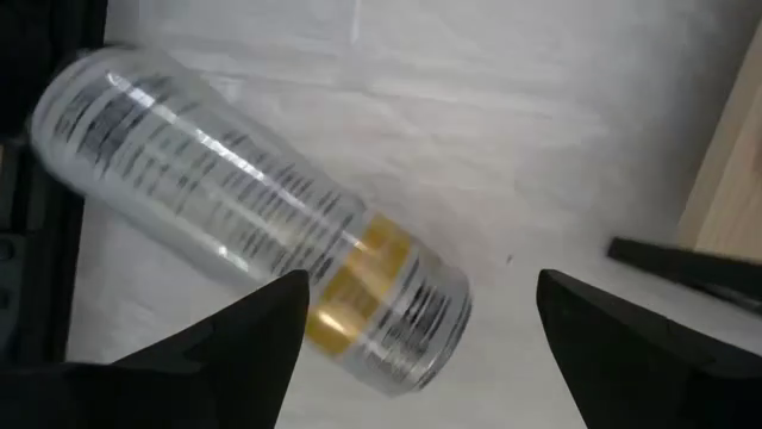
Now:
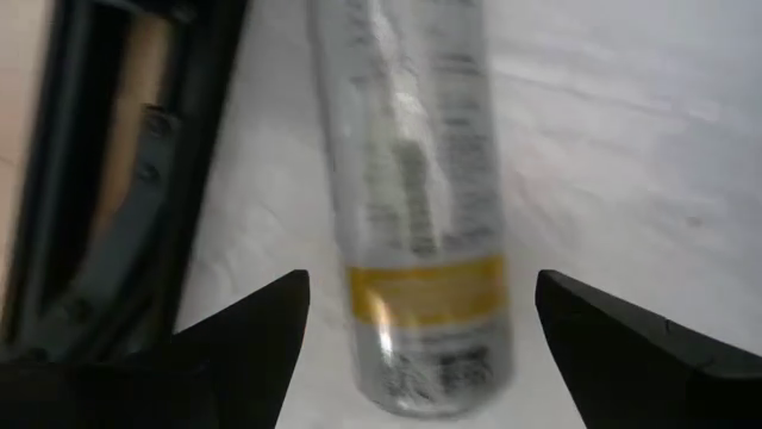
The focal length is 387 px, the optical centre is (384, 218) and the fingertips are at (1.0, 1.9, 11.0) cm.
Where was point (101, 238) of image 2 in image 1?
out of view
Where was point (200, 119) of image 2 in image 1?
[48, 231]
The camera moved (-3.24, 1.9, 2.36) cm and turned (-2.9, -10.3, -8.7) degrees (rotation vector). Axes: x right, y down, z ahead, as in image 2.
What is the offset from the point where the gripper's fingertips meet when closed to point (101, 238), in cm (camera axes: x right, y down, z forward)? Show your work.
In image 1: out of view, so can't triangulate
Depth by eye ~ 15.8 cm
Right of the camera = (x - centre x) * depth / focal length = (101 - 384) * 15.8 / 387 = -11.6 cm
Down from the camera = (y - centre y) * depth / focal length = (238 - 218) * 15.8 / 387 = 0.8 cm
Offset = (right, down, depth) - fingertips = (-11.6, 0.8, 15.8) - (1.0, 1.9, 11.0) = (-12.6, -1.1, 4.8) cm
Between the fingers? no
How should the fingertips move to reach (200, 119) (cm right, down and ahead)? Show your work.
In image 1: (48, 231)
Lens distortion: small
Without the rotation = (48, 231) rotated by (2.9, 10.3, 8.7) degrees = (157, 171)
Parallax in y = 171 - 119 = 52 px
Pixels from centre = 171 - 218 = -47 px
Depth = (focal length * move down - pixels from centre * move ahead) / parallax = (387 * 1.9 - (-47) * 2.36) / 52 = (735.3 - (-110.92)) / 52 = 846.22 / 52 = 16.3 cm
Right of the camera = (x - centre x) * depth / focal length = (200 - 384) * 16.3 / 387 = -7.7 cm
Down from the camera = (y - centre y) * depth / focal length = (119 - 218) * 16.3 / 387 = -4.2 cm
Offset = (right, down, depth) - fingertips = (-7.7, -4.2, 16.3) - (1.0, 1.9, 11.0) = (-8.7, -6.1, 5.3) cm
Between the fingers? no
